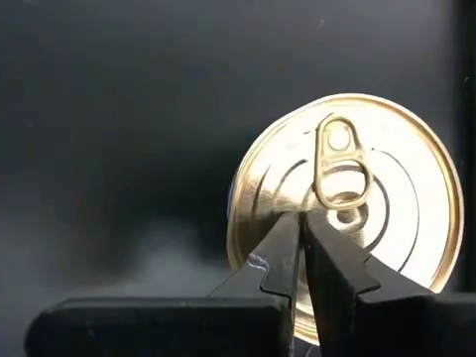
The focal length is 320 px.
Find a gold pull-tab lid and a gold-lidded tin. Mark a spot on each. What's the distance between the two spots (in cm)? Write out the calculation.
Gold pull-tab lid: at (339, 148), depth ≈ 10.7 cm
Gold-lidded tin: at (406, 226), depth ≈ 11.0 cm
Gap in the image plane ≈ 3.5 cm
Depth gap = 11.0 - 10.7 = 0.3 cm
Total distance = √(gap in the image plane² + depth gap²) = √(3.5² + 0.3²) = 3.5 cm
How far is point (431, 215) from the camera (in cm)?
11.2
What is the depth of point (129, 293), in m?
0.140
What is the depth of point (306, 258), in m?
0.097
